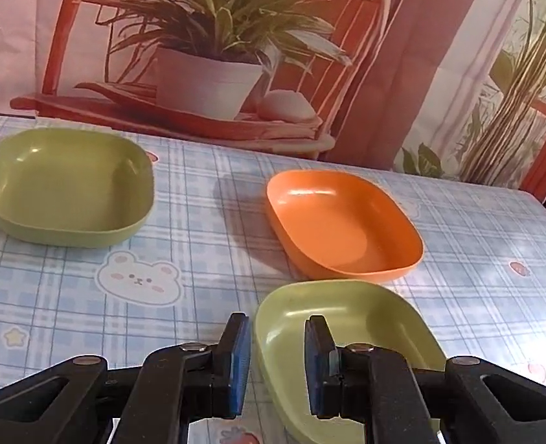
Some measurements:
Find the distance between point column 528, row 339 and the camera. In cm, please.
44.5

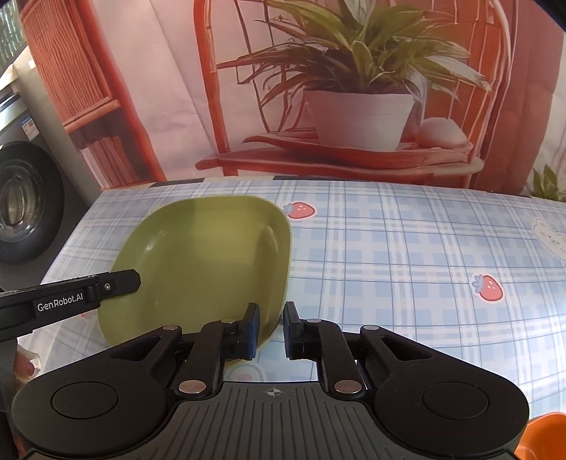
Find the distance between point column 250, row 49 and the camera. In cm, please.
25.1

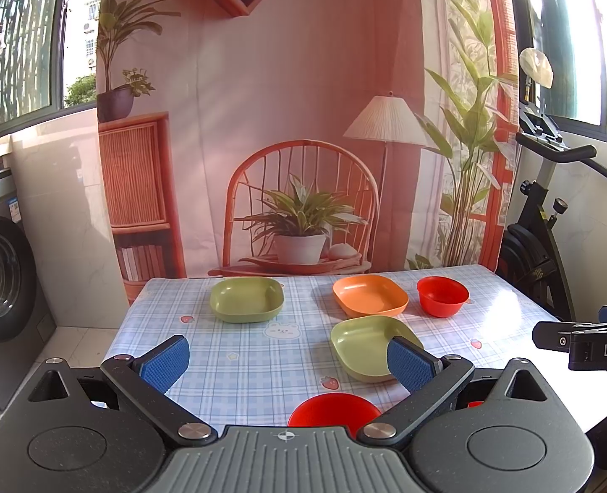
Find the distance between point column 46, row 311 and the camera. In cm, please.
113.6

